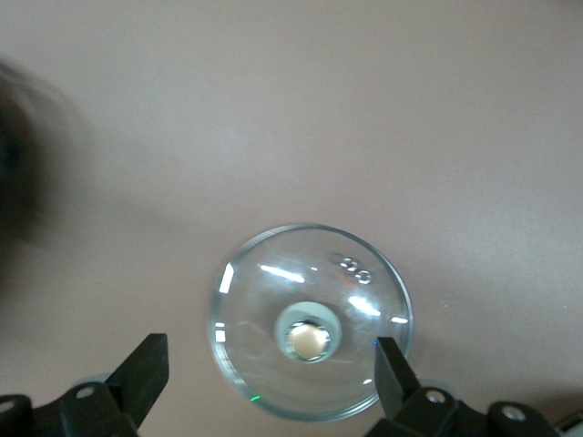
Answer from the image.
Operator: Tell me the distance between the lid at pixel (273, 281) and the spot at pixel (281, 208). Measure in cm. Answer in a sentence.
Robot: The actual distance between the lid at pixel (273, 281) and the spot at pixel (281, 208) is close to 8.9cm.
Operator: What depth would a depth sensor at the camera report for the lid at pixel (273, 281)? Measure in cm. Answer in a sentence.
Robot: The camera is separated from the lid at pixel (273, 281) by 42.5cm.
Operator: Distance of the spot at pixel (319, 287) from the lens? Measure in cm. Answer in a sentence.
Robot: The camera is separated from the spot at pixel (319, 287) by 42.1cm.
